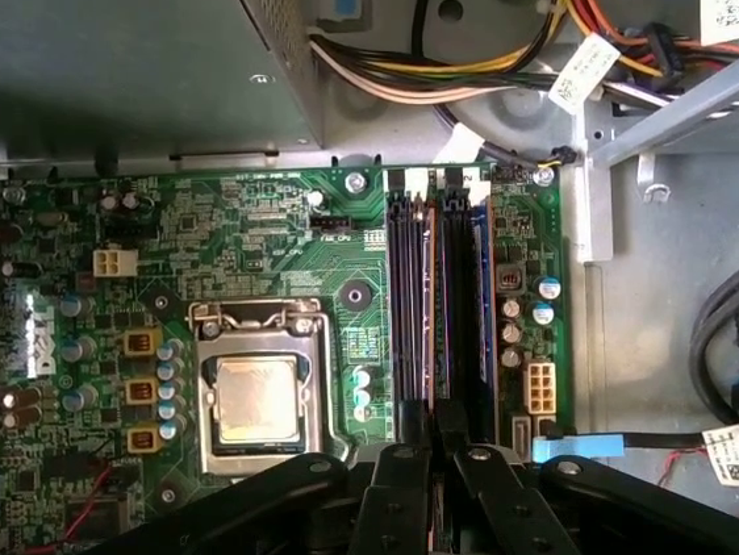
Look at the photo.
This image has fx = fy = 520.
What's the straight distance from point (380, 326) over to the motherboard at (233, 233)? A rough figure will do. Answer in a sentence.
That's roughly 67 mm.

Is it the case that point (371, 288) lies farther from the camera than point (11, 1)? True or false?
True

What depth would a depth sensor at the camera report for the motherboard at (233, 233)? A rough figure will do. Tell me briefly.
Roughly 202 mm from the viewpoint.

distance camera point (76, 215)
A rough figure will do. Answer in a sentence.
It's 205 mm away.

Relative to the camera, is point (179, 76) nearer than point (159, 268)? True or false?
True

